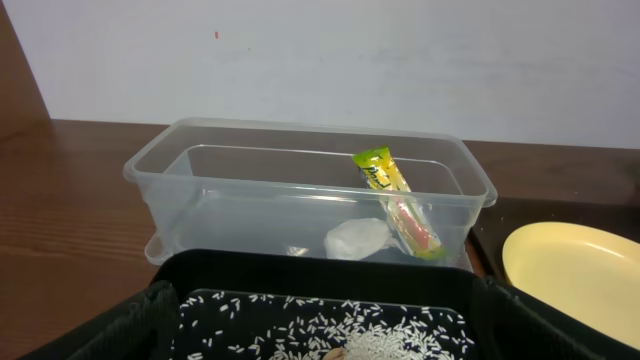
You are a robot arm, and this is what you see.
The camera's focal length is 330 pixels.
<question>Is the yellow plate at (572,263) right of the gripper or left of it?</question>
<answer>From what I can see, right.</answer>
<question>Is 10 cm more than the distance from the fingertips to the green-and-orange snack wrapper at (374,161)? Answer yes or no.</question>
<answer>No.</answer>
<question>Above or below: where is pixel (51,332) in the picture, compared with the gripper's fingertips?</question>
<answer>Pixel (51,332) appears below the gripper's fingertips in the picture.</answer>
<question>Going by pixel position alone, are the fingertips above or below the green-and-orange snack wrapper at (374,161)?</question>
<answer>The fingertips appear below the green-and-orange snack wrapper at (374,161) in the image.</answer>
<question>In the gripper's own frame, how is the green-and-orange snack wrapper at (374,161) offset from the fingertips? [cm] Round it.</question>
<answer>Go 5 cm right, 6 cm down and 24 cm forward.</answer>
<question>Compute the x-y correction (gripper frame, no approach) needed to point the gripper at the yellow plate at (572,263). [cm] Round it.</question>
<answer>To center the yellow plate at (572,263) on the tool axis, the gripper moves 26 cm right and 15 cm down.</answer>
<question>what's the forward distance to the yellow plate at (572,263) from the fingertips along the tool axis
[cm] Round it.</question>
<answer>That'd be 19 cm.</answer>
